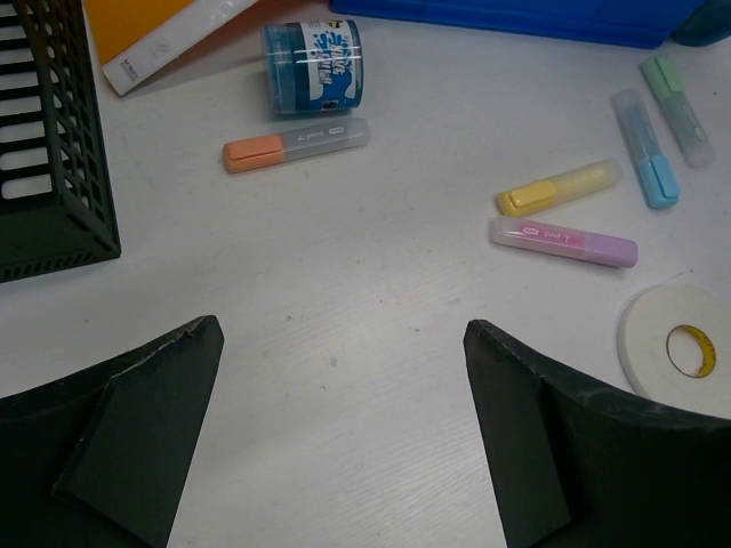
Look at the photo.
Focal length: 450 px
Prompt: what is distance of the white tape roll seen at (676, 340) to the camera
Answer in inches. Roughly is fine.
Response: 14 inches

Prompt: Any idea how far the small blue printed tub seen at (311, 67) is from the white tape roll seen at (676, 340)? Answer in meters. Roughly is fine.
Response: 0.35 meters

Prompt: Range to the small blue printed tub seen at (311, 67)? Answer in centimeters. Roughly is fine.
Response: 32 centimeters

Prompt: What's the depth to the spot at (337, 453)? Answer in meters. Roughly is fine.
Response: 0.30 meters

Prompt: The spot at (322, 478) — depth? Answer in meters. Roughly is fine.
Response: 0.30 meters

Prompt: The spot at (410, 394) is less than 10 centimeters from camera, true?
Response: no

